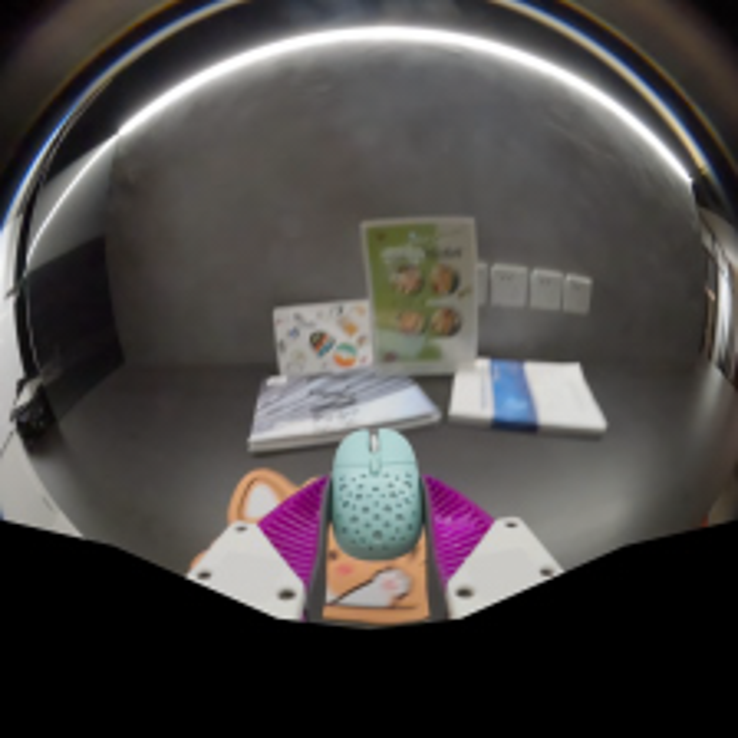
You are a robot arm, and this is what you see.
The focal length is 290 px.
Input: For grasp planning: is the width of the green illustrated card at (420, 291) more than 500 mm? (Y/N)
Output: N
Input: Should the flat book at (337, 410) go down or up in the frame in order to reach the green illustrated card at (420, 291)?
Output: up
